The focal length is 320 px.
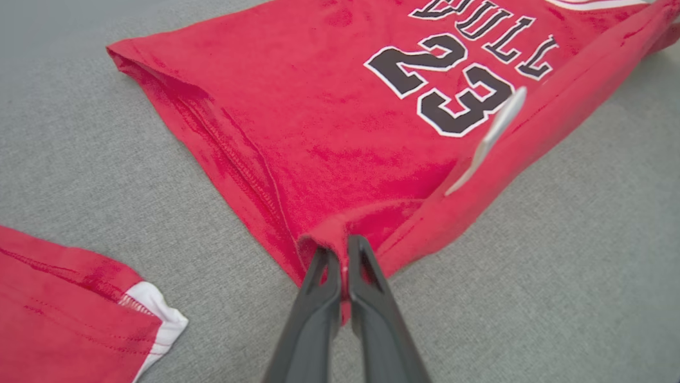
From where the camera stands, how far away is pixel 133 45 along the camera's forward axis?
228mm

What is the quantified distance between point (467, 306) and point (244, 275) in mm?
120

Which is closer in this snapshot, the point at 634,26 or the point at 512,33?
the point at 634,26

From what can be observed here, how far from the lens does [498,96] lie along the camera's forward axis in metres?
0.232

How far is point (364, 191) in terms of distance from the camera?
188 mm

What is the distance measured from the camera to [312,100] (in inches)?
8.69

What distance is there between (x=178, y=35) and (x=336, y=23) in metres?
0.119

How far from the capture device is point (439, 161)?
0.658 feet

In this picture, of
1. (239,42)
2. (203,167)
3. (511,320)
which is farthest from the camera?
(239,42)

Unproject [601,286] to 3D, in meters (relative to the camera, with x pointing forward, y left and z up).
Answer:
(0.179, -0.161, -0.058)

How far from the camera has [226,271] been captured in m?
0.163

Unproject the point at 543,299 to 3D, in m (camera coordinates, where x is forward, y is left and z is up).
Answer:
(0.171, -0.118, -0.062)

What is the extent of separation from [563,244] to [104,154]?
29.0 centimetres

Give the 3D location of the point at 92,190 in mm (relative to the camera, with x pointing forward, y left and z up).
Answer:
(184, 142, 0)

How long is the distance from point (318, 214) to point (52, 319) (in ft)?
0.435

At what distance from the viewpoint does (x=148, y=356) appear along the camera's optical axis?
0.445ft

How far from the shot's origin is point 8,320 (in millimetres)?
136

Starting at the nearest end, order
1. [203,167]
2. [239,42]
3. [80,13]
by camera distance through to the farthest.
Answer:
[203,167], [239,42], [80,13]

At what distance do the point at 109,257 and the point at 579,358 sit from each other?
10.29 inches

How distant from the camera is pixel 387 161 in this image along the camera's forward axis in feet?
0.649

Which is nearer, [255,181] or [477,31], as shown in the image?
[255,181]

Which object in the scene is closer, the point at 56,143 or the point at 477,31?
the point at 56,143

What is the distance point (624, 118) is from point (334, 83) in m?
0.234
